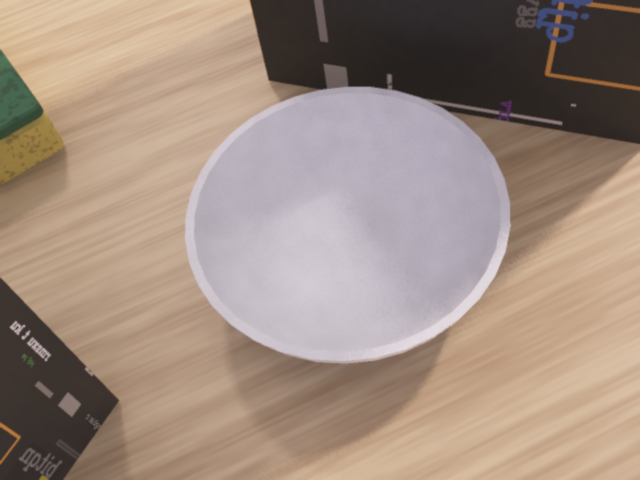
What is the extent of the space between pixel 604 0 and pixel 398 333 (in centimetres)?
12.3

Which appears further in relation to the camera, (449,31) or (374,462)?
(449,31)

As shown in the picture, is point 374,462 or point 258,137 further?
point 258,137

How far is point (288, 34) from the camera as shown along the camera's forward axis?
30.1 centimetres

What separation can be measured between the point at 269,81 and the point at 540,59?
0.12 meters

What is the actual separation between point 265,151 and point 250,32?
0.09m

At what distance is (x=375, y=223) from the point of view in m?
0.28

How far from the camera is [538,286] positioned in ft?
0.87

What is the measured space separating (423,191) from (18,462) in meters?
0.16

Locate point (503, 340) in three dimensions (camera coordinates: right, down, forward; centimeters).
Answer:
(6.1, 3.3, 25.8)

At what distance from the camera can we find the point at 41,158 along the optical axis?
317mm

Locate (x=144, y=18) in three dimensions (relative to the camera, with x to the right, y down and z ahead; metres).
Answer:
(-0.082, -0.103, 0.359)

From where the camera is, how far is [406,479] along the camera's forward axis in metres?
0.24

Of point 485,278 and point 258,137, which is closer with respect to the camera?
point 485,278

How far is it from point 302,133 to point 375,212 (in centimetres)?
4.0

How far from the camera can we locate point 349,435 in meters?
0.25

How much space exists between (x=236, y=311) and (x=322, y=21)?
0.12m

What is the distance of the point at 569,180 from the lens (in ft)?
0.94

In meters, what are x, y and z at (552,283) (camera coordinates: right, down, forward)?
(0.080, 0.015, 0.266)

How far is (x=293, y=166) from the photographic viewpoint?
0.953 feet

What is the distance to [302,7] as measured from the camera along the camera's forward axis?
0.29 meters
